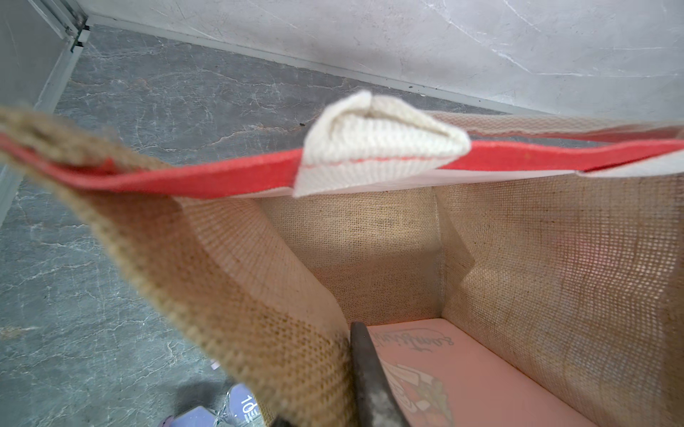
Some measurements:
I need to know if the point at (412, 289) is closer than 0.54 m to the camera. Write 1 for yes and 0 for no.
1
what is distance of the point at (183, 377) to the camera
I'd say 0.259 m.
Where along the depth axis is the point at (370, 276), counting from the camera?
0.282 m, roughly.
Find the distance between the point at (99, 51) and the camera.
Roughly 0.335 m.
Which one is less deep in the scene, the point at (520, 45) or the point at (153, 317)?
Looks like the point at (153, 317).
